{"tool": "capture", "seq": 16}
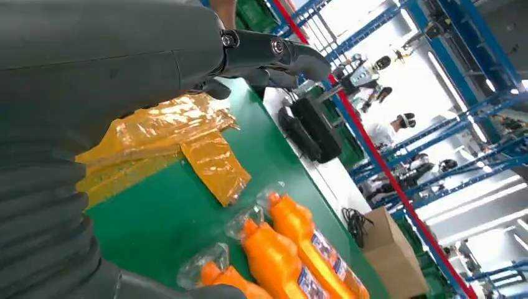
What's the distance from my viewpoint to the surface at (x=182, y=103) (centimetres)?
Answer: Judging by eye, the surface at (x=182, y=103) is 48.9 cm from the camera.
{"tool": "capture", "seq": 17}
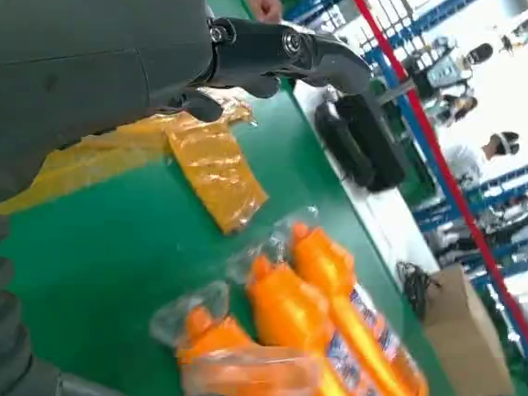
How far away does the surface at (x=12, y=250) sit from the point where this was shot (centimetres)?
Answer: The distance between the lens and the surface at (x=12, y=250) is 24.3 cm.
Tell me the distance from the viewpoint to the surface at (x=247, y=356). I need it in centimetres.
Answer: The camera is separated from the surface at (x=247, y=356) by 27.9 cm.
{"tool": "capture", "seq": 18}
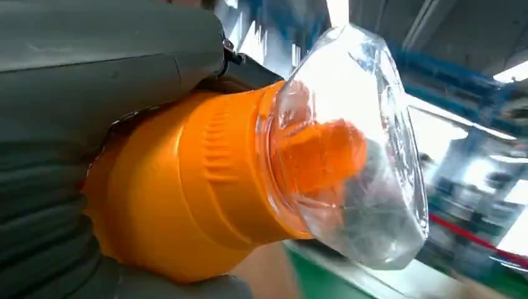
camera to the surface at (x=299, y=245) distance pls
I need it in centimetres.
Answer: From the lens, the surface at (x=299, y=245) is about 74.7 cm away.
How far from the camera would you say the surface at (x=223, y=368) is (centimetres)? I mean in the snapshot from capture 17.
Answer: The camera sees the surface at (x=223, y=368) at a depth of 27.1 cm.
